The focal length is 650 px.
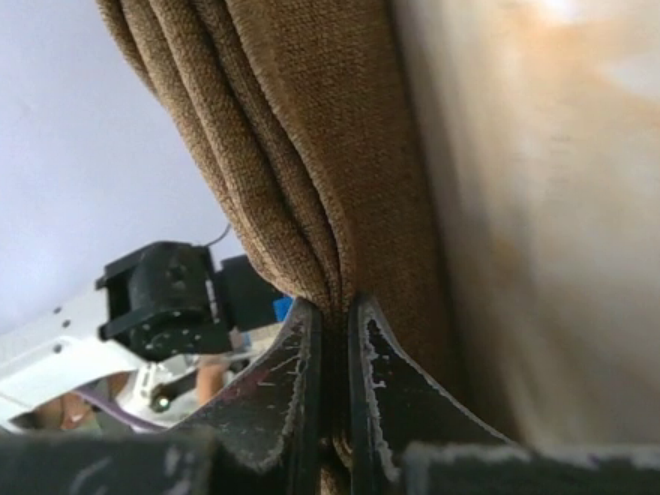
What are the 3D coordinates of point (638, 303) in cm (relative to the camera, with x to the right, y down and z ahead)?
(4.5, 0.8, 9.2)

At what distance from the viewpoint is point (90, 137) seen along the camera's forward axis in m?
0.751

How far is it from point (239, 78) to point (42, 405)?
0.514m

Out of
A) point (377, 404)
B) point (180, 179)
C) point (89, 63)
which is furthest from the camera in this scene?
point (180, 179)

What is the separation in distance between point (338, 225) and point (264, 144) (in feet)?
0.073

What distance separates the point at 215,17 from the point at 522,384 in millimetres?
98

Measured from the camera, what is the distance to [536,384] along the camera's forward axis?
130mm

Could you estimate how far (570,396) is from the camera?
0.119 m

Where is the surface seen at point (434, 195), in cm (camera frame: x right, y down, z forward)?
(2.5, -1.2, 15.3)

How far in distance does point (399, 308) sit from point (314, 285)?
0.023 metres

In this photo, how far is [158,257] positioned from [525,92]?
45.0 cm

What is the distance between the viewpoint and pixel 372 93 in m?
0.144

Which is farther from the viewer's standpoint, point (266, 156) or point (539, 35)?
point (266, 156)

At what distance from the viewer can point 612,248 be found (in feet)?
0.306

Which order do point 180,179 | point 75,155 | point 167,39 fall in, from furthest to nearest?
point 180,179 → point 75,155 → point 167,39

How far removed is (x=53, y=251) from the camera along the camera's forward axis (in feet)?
2.692

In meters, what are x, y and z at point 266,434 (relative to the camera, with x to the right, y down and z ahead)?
(-0.007, 0.021, 0.074)

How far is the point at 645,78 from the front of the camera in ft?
0.249

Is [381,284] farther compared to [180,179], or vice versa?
[180,179]

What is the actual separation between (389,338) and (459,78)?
0.051m

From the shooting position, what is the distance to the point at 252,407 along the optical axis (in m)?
0.085

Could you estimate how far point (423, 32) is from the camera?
5.20 inches

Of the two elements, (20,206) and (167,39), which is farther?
(20,206)
